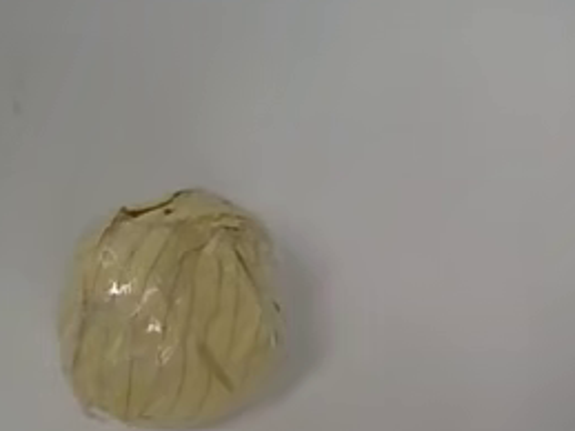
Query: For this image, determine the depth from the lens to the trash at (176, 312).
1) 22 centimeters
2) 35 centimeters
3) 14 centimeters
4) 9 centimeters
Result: 1
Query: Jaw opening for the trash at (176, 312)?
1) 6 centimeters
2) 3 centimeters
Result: 1
